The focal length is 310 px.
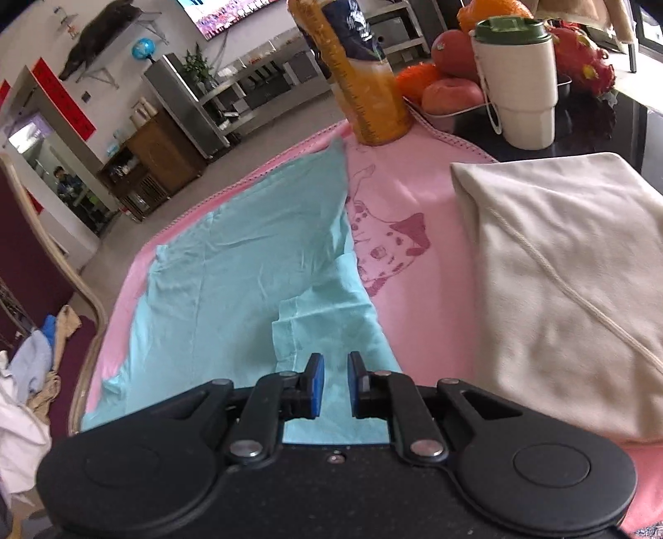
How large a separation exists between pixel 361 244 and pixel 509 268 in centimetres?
15.2

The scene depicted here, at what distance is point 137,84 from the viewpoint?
5.085 feet

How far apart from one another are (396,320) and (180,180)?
7.351ft

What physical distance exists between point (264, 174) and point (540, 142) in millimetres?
404

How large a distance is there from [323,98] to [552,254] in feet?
6.93

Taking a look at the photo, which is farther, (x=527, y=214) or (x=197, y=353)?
(x=197, y=353)

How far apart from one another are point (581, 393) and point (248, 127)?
2.34 m

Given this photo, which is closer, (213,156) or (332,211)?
(332,211)

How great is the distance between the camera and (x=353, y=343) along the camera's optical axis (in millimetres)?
231

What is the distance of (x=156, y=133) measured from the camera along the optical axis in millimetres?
1647

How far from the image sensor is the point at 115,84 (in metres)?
1.50

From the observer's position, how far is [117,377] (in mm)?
361

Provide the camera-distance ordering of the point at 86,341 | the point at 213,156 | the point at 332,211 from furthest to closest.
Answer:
the point at 213,156 → the point at 86,341 → the point at 332,211

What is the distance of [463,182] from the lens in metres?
0.24

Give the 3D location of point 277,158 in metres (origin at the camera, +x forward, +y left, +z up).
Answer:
(0.484, 0.104, 0.222)

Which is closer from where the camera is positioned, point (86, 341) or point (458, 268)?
point (458, 268)

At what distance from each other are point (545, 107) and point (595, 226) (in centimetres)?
16.1

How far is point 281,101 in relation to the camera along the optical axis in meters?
1.82

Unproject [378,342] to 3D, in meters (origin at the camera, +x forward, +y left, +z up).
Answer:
(0.221, -0.028, -0.037)

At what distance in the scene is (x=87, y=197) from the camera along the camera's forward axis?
2695 mm

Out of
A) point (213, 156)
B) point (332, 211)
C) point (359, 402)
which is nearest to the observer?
point (359, 402)

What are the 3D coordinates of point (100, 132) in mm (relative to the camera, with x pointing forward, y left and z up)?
(1755, 1972, 1313)

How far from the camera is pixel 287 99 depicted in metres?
1.82
